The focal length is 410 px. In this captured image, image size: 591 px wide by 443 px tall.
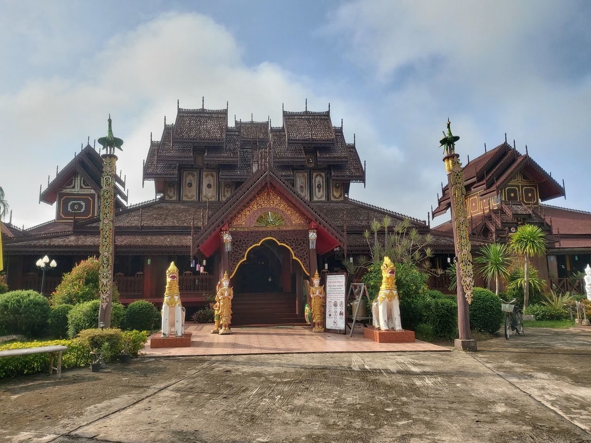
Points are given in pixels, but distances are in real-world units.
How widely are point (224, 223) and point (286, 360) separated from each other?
20.2 ft

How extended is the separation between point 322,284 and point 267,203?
3282 mm

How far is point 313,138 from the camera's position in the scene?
24750 mm

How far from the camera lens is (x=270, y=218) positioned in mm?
13844

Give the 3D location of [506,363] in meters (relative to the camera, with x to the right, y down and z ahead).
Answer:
(4.18, 2.82, 8.13)

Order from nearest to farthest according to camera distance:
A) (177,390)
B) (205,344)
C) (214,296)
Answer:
(177,390)
(205,344)
(214,296)

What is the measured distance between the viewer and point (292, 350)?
969cm

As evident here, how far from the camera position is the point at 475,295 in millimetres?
12969

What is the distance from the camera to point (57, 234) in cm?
1964

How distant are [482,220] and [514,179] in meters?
5.03

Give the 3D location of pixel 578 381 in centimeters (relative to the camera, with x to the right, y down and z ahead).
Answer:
(456, 258, 662)

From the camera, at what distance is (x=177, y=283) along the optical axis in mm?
10711

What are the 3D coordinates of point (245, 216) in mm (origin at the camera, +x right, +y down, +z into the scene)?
(-1666, -178, 13789)

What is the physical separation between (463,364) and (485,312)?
17.8 ft

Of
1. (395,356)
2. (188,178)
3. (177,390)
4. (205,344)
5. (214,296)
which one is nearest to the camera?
(177,390)

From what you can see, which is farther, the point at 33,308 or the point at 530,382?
the point at 33,308

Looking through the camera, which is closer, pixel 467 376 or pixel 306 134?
pixel 467 376

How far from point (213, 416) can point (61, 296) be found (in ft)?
35.4

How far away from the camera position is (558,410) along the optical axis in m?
5.03

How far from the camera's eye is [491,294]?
13.1 metres

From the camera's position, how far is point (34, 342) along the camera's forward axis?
7.98 metres

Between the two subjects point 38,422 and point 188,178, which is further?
point 188,178

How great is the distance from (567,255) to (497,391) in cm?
2350
